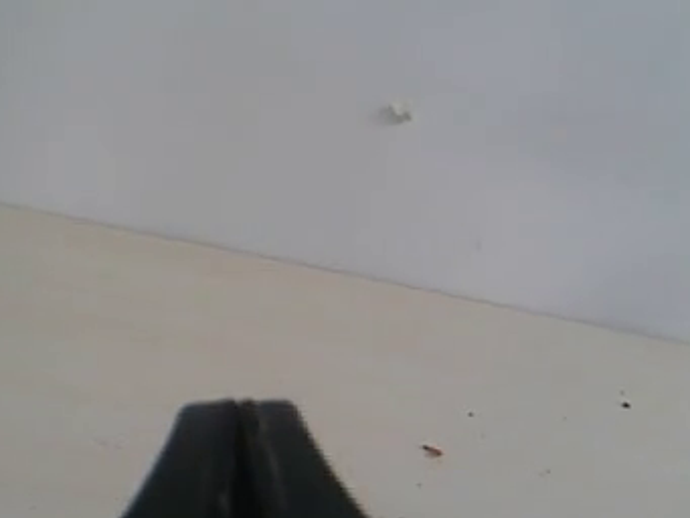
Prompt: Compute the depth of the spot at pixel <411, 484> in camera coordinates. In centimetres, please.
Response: 51.1 centimetres

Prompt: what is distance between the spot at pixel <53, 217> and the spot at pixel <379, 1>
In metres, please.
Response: 0.262 metres

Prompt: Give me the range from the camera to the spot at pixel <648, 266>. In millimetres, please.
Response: 741 millimetres

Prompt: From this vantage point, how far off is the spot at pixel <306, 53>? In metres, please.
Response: 0.639 metres

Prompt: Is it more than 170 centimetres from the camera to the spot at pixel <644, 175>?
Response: No

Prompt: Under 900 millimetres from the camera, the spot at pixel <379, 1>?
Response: Yes

